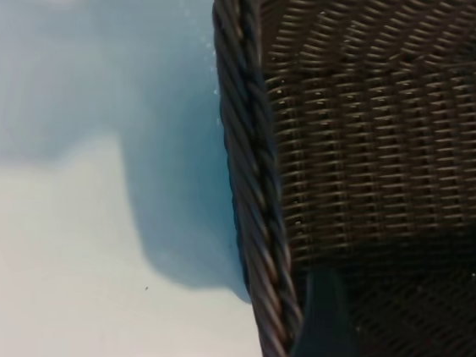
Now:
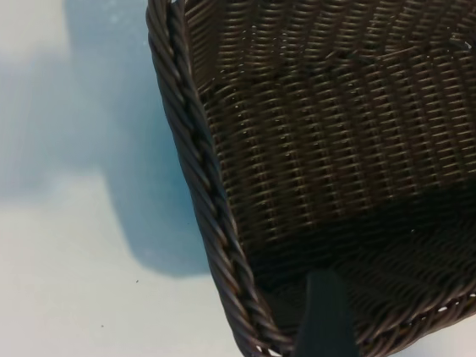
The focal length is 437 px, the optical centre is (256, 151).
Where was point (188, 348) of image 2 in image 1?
out of view
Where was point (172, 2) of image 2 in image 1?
out of view
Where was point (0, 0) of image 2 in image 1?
out of view
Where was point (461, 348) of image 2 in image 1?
out of view
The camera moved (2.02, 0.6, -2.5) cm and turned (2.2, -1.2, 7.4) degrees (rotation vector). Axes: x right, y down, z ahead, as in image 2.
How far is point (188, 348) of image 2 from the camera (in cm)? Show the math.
Same point in image 1: out of view, so can't triangulate
Estimated depth ~ 18.0 cm
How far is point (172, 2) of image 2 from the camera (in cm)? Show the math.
Same point in image 1: out of view, so can't triangulate
Estimated depth ~ 13.1 cm
